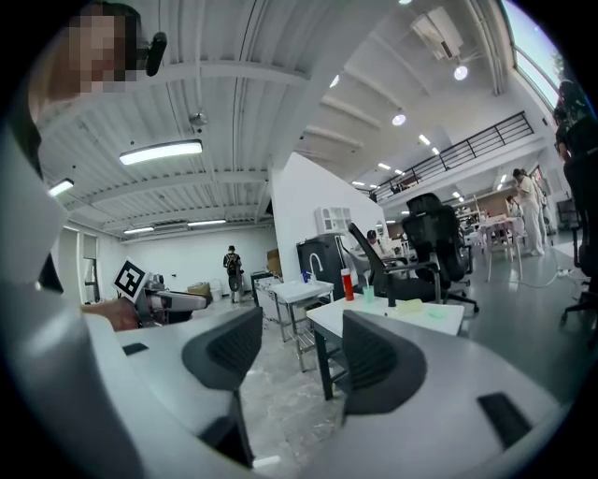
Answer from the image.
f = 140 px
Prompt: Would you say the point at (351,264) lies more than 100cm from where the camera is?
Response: Yes

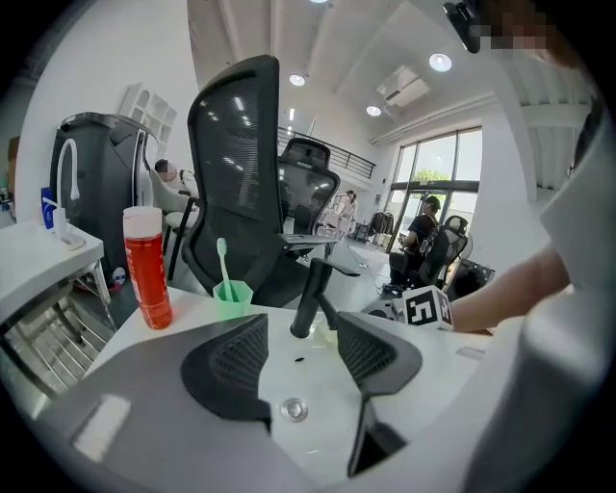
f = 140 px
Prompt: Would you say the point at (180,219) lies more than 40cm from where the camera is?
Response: Yes

